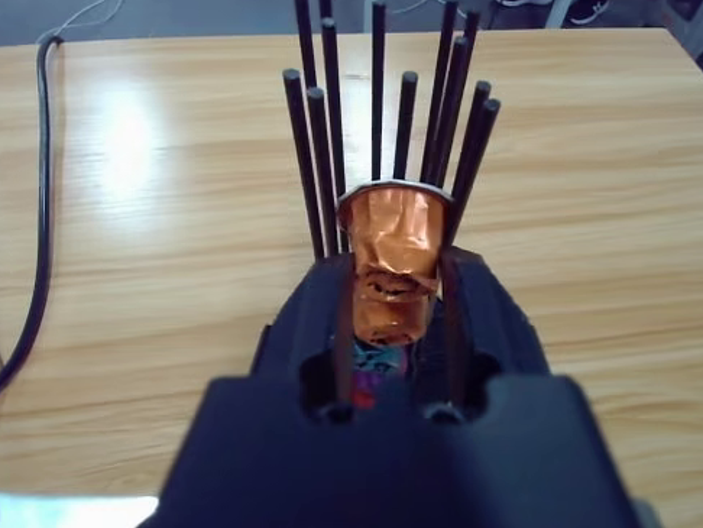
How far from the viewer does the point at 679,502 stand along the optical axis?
8.58 inches

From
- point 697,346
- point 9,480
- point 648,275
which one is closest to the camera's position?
point 9,480

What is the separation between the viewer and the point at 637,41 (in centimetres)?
46.8

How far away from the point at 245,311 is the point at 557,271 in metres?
0.220

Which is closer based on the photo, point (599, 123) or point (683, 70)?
point (599, 123)

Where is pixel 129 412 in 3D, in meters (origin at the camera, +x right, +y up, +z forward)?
(-0.124, -0.084, 0.252)

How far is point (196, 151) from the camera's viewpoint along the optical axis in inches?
14.37

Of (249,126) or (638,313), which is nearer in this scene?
(638,313)

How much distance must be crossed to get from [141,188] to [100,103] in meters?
0.114

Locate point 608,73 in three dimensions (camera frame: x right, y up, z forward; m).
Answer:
(0.269, 0.201, 0.432)

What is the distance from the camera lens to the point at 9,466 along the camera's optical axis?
0.237m

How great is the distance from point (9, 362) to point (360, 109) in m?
0.315

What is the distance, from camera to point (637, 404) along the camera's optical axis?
0.248m

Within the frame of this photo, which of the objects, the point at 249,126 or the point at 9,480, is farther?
the point at 249,126

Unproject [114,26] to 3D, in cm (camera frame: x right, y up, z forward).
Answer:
(-93.5, 94.2, 181.4)

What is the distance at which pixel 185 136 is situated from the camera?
374mm

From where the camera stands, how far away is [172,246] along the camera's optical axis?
0.313 m

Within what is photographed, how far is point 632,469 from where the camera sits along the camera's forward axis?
0.747 ft

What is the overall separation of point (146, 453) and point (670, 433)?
301mm

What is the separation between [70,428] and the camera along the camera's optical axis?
0.247 m

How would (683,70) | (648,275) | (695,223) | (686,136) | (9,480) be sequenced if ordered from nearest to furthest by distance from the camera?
(9,480)
(648,275)
(695,223)
(686,136)
(683,70)

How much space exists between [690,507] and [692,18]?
2.278 m

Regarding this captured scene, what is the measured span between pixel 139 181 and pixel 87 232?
0.053 meters
